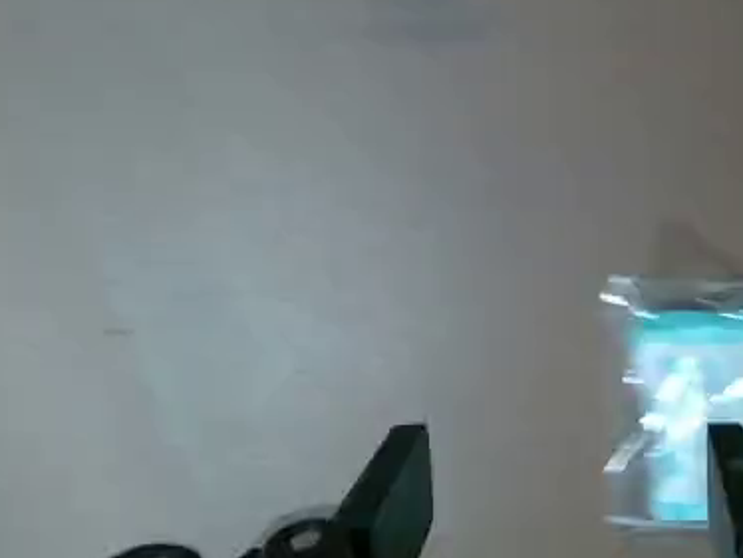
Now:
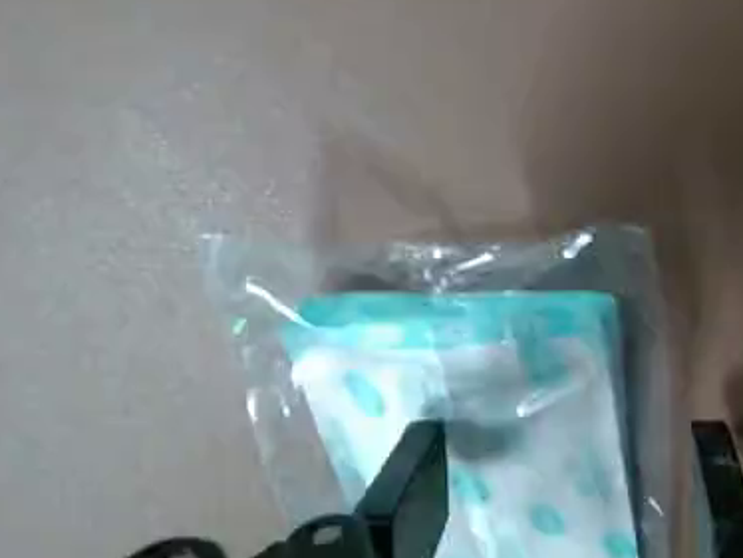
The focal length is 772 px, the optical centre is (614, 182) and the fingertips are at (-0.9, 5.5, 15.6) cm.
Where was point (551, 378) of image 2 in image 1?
out of view
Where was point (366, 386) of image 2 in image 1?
[676, 365]
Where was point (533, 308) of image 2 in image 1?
out of view
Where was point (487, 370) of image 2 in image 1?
out of view
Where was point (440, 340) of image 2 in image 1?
[721, 338]
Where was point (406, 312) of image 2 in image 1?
[703, 322]
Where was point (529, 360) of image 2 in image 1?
out of view
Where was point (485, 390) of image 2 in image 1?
out of view
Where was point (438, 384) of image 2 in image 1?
[717, 365]
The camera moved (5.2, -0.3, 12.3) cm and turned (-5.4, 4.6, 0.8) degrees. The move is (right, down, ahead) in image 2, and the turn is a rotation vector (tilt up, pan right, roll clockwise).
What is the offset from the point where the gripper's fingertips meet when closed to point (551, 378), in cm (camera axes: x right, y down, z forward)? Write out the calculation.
In image 1: out of view, so can't triangulate
Estimated depth ~ 15.1 cm
Right of the camera = (x - centre x) * depth / focal length = (551 - 614) * 15.1 / 772 = -1.2 cm
Down from the camera = (y - centre y) * depth / focal length = (378 - 182) * 15.1 / 772 = 3.8 cm
From the fingertips = (right, down, depth) - fingertips = (-1.2, 3.8, 15.1) - (-0.9, 5.5, 15.6) = (-0.3, -1.7, -0.5) cm
Between the fingers? maybe
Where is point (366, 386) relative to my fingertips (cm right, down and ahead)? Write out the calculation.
In image 1: (676, 365)
Lens distortion: small
Corrected for the turn = (676, 365) rotated by (5.4, -4.6, -0.8) degrees = (615, 289)
Disparity in x = 615 - 366 = 249 px
Pixels from centre = 615 - 614 = 1 px
Depth = (focal length * move right - pixels from centre * move ahead) / disparity = (772 * 5.2 - 1 * 12.3) / 249 = (4014.4 - 12.3) / 249 = 4002.1 / 249 = 16.1 cm
Right of the camera = (x - centre x) * depth / focal length = (366 - 614) * 16.1 / 772 = -5.2 cm
Down from the camera = (y - centre y) * depth / focal length = (386 - 182) * 16.1 / 772 = 4.3 cm
From the fingertips = (right, down, depth) - fingertips = (-5.2, 4.3, 16.1) - (-0.9, 5.5, 15.6) = (-4.3, -1.2, 0.5) cm
Between the fingers? maybe
